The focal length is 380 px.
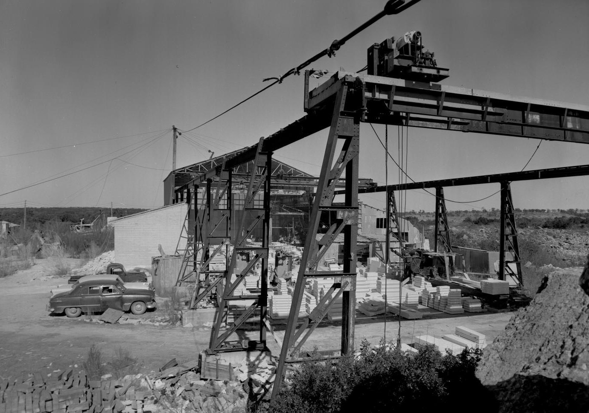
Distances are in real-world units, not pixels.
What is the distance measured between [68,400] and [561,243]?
49.6 metres

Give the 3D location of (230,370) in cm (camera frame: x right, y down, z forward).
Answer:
(-153, 389, 898)

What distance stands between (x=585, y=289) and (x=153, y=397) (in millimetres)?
8300

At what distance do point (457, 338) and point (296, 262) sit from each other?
15.6 metres

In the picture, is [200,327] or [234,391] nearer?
[234,391]

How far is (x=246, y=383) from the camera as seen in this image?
28.3ft

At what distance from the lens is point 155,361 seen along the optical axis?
10727 millimetres

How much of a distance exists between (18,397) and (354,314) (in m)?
6.85

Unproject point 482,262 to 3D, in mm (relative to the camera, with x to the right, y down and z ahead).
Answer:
(13840, 4122, 27781)

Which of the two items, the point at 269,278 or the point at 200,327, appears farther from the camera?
the point at 269,278

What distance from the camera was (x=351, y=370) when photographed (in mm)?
6219

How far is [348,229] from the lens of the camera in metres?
6.77

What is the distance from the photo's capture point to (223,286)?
636 inches

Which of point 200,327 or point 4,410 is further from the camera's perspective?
point 200,327

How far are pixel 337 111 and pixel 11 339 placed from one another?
13352mm

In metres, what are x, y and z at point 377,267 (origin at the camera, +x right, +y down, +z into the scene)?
(5.55, 4.09, 25.44)

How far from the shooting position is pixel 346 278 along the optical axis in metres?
6.73

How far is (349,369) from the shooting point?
6.21 meters

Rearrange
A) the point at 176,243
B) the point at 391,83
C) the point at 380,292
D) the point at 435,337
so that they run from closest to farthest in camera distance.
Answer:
the point at 391,83, the point at 435,337, the point at 380,292, the point at 176,243

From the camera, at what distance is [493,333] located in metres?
13.8

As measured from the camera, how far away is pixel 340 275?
677 cm

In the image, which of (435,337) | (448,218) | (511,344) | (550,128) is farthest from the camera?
(448,218)

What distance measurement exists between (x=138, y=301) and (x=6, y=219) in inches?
2931
